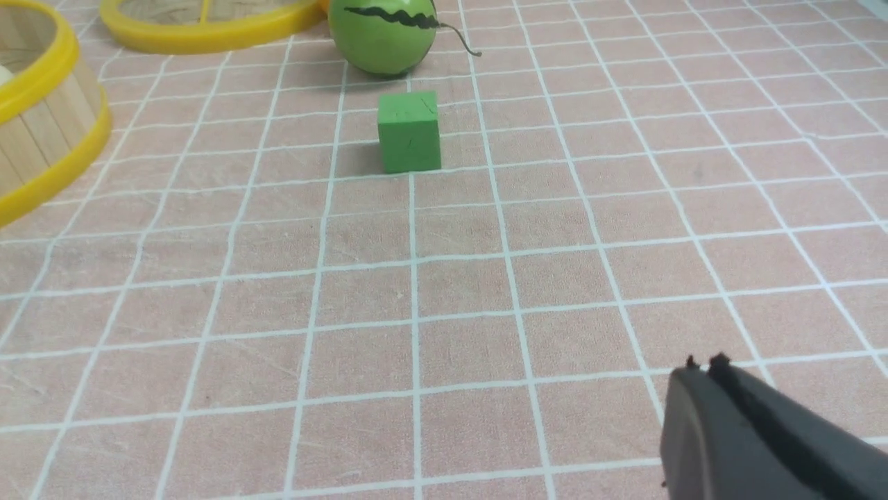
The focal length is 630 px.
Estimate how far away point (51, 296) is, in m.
0.320
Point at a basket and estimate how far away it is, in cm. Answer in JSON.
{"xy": [158, 26], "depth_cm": 51.8}
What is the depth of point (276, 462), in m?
0.246
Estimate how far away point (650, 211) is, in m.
0.341
